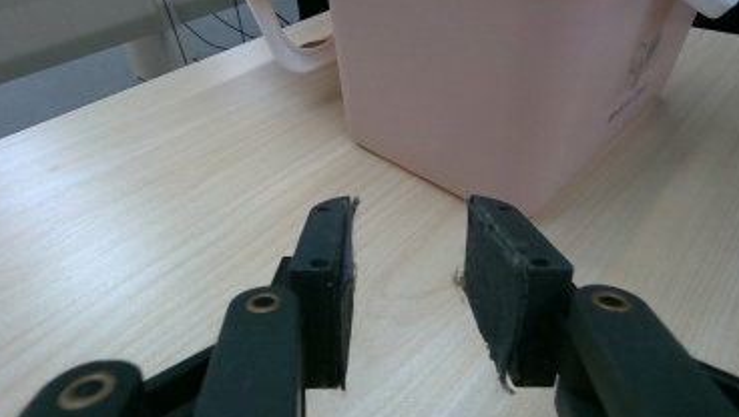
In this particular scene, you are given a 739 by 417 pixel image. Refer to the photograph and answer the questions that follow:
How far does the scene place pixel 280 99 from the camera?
361 millimetres

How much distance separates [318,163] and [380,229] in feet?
0.250

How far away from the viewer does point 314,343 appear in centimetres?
7.7

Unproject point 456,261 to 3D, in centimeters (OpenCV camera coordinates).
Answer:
(4.4, 2.7, 22.0)

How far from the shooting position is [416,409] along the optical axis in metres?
0.167

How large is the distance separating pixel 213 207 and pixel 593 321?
0.238 metres

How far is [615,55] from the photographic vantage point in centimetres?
19.7

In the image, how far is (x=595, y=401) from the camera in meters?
0.065

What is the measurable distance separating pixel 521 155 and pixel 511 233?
0.438 ft

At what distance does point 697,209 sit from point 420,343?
0.176 m

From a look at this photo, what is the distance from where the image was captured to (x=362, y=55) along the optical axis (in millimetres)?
245

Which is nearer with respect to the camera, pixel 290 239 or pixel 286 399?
pixel 286 399

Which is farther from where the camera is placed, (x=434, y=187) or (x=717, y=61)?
(x=717, y=61)

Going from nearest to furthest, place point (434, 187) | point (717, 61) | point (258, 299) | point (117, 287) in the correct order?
1. point (258, 299)
2. point (117, 287)
3. point (434, 187)
4. point (717, 61)

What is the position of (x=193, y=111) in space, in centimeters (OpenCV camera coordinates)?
(-14.4, -8.0, 35.6)

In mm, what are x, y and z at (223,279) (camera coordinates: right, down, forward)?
(-73, 36, 222)

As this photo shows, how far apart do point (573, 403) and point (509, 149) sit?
155mm

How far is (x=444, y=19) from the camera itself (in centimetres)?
19.0

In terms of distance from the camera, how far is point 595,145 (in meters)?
0.248

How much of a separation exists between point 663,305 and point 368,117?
0.185 metres

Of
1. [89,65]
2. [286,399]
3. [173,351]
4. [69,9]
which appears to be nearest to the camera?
[286,399]

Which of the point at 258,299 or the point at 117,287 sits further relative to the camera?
the point at 117,287

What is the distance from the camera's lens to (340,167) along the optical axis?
285mm
